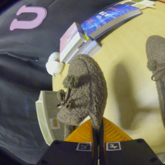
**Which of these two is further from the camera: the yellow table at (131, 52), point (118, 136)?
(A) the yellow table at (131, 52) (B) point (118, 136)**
A

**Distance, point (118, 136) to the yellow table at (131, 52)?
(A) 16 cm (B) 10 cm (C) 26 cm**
C

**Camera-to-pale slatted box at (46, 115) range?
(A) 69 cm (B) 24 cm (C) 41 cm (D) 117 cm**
B

